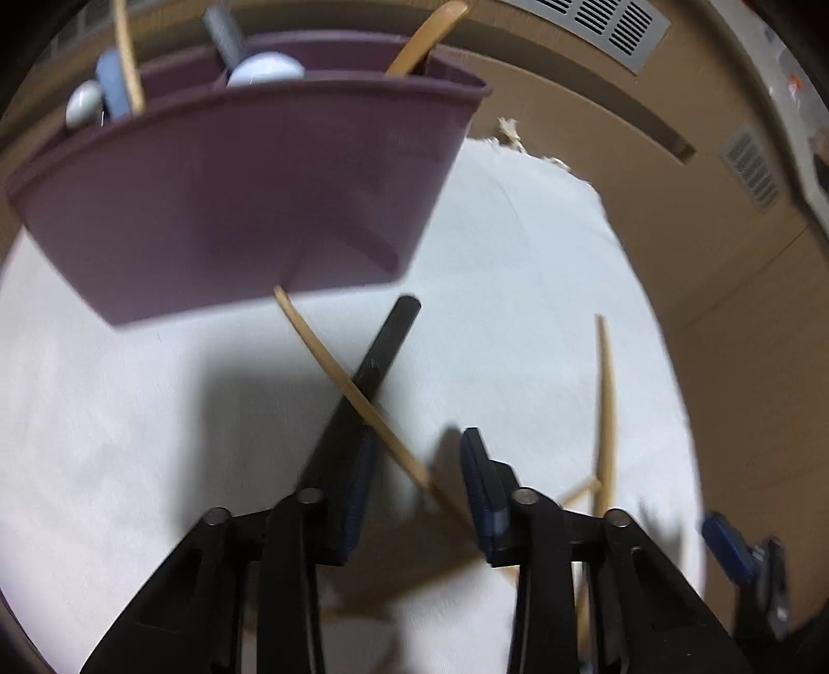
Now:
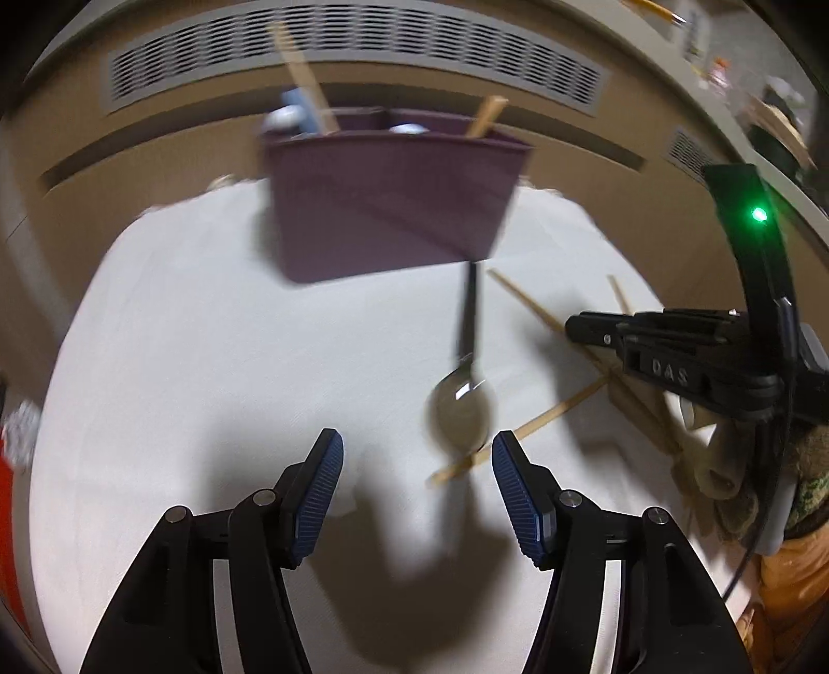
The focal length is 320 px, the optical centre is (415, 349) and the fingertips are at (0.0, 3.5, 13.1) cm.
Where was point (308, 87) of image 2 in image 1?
[125, 47]
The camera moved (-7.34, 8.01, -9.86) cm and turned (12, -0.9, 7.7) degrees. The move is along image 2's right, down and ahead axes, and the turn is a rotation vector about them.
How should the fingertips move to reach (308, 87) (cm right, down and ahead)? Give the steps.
In image 1: (125, 47)
Lens distortion: too large to triangulate
Depth ≈ 16.3 cm
Right of the camera ≈ -7.8 cm
Down from the camera ≈ -19.0 cm
From the fingertips = (right, down, depth) - fingertips = (-7.8, -19.0, 16.3) - (0.0, 3.5, 13.1) = (-7.8, -22.5, 3.2) cm
Between the fingers? no
